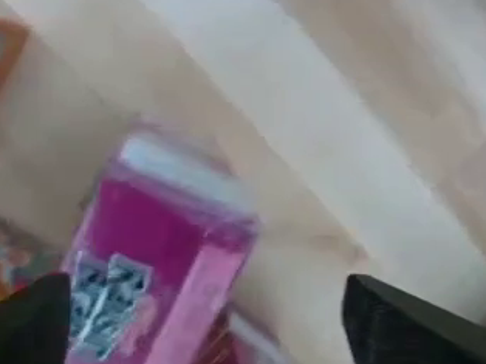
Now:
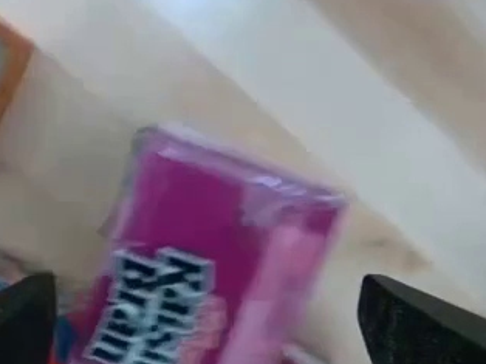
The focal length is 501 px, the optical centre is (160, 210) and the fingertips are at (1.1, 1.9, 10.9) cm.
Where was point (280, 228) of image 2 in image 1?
[207, 247]
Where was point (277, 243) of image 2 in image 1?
[204, 259]
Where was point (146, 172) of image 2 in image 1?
[106, 194]
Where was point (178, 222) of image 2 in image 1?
[128, 235]
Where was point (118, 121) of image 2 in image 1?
[102, 105]
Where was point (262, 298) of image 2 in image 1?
[187, 299]
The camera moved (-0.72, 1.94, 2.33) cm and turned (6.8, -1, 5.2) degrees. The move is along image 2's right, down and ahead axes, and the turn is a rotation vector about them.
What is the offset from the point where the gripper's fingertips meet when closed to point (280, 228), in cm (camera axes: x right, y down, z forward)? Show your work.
Match in image 1: (207, 247)
Lens distortion: small
Without the rotation = (207, 247) rotated by (-6.8, 1, -5.2) degrees = (223, 303)
Disparity in y = 303 - 228 = 75 px
Pixels from centre = 303 - 210 = 93 px
Depth = (focal length · move down - pixels from centre · move ahead) / disparity = (501 · 1.94 - 93 · 2.33) / 75 = (971.94 - 216.69) / 75 = 755.25 / 75 = 10.1 cm
Right of the camera = (x - centre x) · depth / focal length = (280 - 160) · 10.1 / 501 = 2.4 cm
Down from the camera = (y - centre y) · depth / focal length = (228 - 210) · 10.1 / 501 = 0.4 cm
Offset = (right, down, depth) - fingertips = (2.4, 0.4, 10.1) - (1.1, 1.9, 10.9) = (1.3, -1.5, -0.8) cm
Would the fingertips close on that exact spot? maybe
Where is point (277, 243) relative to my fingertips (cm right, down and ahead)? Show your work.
Match in image 1: (204, 259)
Lens distortion: small
Without the rotation = (204, 259) rotated by (-6.8, 1, -5.2) degrees = (221, 315)
Disparity in y = 315 - 243 = 72 px
Pixels from centre = 315 - 210 = 105 px
Depth = (focal length · move down - pixels from centre · move ahead) / disparity = (501 · 1.94 - 105 · 2.33) / 72 = (971.94 - 244.65) / 72 = 727.29 / 72 = 10.1 cm
Right of the camera = (x - centre x) · depth / focal length = (277 - 160) · 10.1 / 501 = 2.4 cm
Down from the camera = (y - centre y) · depth / focal length = (243 - 210) · 10.1 / 501 = 0.7 cm
Offset = (right, down, depth) - fingertips = (2.4, 0.7, 10.1) - (1.1, 1.9, 10.9) = (1.3, -1.2, -0.8) cm
Would the fingertips close on that exact spot? maybe
